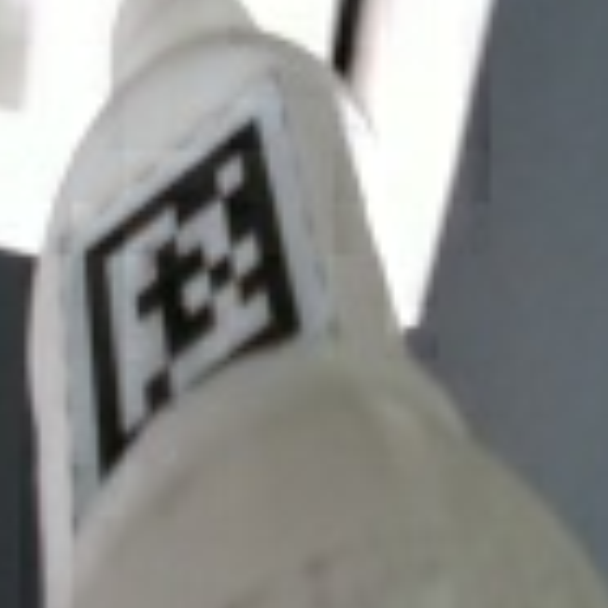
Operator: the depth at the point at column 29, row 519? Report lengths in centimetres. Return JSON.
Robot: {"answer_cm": 30.4}
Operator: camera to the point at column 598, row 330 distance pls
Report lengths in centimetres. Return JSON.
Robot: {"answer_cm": 31.2}
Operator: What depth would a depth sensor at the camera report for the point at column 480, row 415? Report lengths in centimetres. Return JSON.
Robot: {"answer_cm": 31.5}
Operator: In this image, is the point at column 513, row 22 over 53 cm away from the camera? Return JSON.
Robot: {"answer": false}
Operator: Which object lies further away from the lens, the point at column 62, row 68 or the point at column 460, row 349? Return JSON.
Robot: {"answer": "point at column 460, row 349"}
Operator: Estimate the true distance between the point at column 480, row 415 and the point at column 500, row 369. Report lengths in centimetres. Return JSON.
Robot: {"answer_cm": 1.1}
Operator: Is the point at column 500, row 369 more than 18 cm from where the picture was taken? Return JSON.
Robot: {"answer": true}
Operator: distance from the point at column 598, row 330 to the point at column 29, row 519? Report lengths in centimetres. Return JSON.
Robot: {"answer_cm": 17.3}
